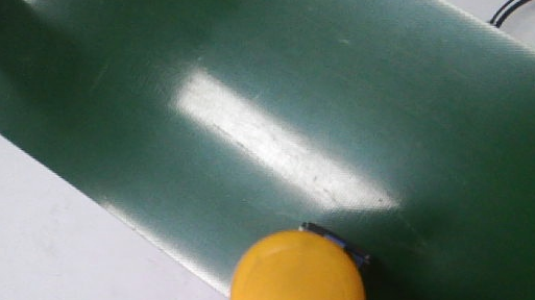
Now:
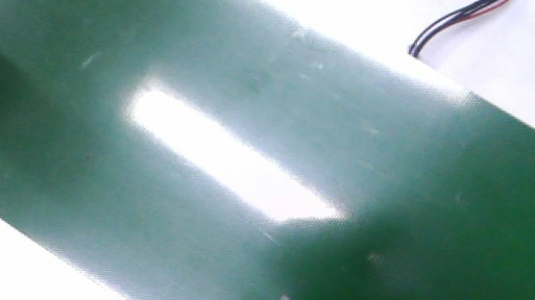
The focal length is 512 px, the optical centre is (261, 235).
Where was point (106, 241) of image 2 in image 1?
[185, 213]
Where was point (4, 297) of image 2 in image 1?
[79, 269]
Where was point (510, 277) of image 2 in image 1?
out of view
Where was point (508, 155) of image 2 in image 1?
out of view
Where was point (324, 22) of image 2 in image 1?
out of view
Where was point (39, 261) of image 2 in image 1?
[112, 236]
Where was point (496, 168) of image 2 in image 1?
out of view
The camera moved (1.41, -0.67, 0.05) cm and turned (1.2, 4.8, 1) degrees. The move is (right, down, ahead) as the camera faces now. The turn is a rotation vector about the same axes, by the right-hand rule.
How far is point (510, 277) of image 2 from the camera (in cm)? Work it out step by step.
Match in image 1: out of view, so can't triangulate
Depth by eye ≈ 20.1 cm
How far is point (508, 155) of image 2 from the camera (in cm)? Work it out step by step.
Match in image 1: out of view, so can't triangulate
Depth by eye ≈ 20.0 cm
